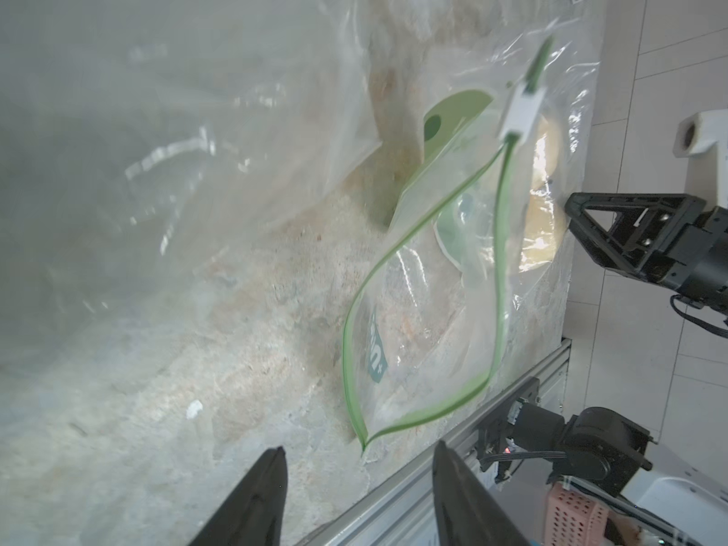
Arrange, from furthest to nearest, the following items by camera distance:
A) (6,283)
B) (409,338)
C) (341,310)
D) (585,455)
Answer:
(585,455) > (409,338) > (341,310) > (6,283)

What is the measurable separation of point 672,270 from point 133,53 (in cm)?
39.2

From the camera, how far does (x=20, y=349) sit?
0.116 metres

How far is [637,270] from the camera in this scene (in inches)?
10.82

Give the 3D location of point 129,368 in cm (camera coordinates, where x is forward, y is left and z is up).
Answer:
(14.0, 10.9, -4.2)

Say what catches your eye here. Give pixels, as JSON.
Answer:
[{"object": "slider", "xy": [523, 111]}]

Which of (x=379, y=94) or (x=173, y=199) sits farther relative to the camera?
(x=379, y=94)

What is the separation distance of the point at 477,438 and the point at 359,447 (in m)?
0.219

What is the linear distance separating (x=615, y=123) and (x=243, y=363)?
29.25 inches

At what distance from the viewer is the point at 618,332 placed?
23.91 inches

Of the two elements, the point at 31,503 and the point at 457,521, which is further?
the point at 31,503

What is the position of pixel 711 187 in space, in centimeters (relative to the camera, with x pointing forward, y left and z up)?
(26.7, -29.9, 6.9)

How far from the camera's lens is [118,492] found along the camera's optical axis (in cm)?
14.2

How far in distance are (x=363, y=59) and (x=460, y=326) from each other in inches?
10.07

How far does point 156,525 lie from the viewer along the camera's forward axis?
0.155 meters

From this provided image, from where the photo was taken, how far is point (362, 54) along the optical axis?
0.210m

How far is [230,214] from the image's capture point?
0.163 m

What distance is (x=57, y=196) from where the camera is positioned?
0.390 feet
